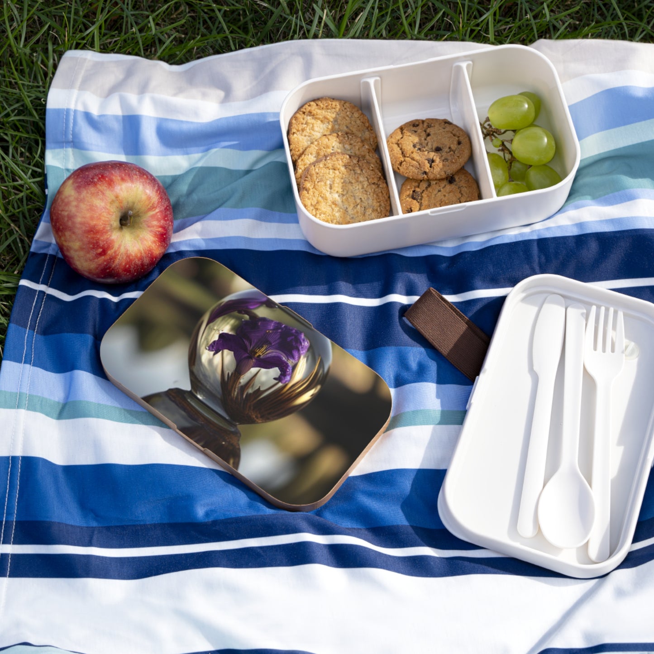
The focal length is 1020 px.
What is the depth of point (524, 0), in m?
0.738
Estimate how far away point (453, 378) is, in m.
0.644
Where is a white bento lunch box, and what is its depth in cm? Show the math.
Pixel: (462, 108)
Edges: (295, 192), (564, 102)
Span in pixels = sqrt((564 - 295)^2 + (192 - 102)^2) = 284 px
True span ≈ 18.5 cm
Depth = focal length * true span / span in pixels = 1020 * 18.5 / 284 = 66.4 cm
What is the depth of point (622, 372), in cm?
62.5
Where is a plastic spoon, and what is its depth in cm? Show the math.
Pixel: (567, 478)
Edges: (564, 546), (575, 303)
Span in pixels = sqrt((575 - 564)^2 + (546 - 303)^2) = 243 px
True span ≈ 14.3 cm
Depth = focal length * true span / span in pixels = 1020 * 14.3 / 243 = 60.0 cm
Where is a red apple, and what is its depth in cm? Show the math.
Pixel: (111, 221)
Edges: (76, 170), (146, 272)
Span in pixels = sqrt((146 - 76)^2 + (272 - 170)^2) = 124 px
True span ≈ 7.9 cm
Depth = focal length * true span / span in pixels = 1020 * 7.9 / 124 = 65.0 cm
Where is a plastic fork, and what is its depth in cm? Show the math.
Pixel: (603, 377)
Edges: (599, 561), (603, 308)
Span in pixels = sqrt((603 - 599)^2 + (561 - 308)^2) = 253 px
True span ≈ 15.2 cm
Depth = focal length * true span / span in pixels = 1020 * 15.2 / 253 = 61.3 cm
